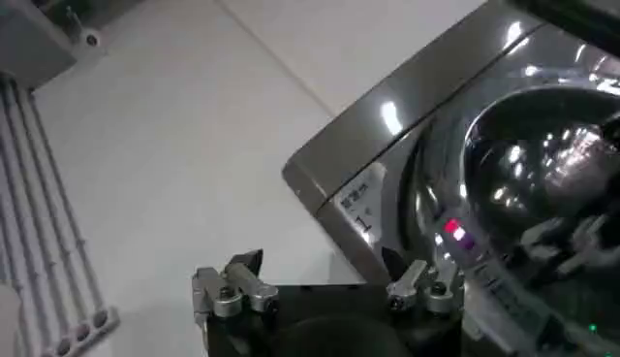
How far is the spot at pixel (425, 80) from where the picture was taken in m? About 0.69m
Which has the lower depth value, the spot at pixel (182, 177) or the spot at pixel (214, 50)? The spot at pixel (182, 177)
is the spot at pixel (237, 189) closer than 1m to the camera No
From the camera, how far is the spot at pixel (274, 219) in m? About 1.50m
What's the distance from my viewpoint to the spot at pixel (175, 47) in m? About 2.15m
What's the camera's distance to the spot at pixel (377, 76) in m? About 1.70m
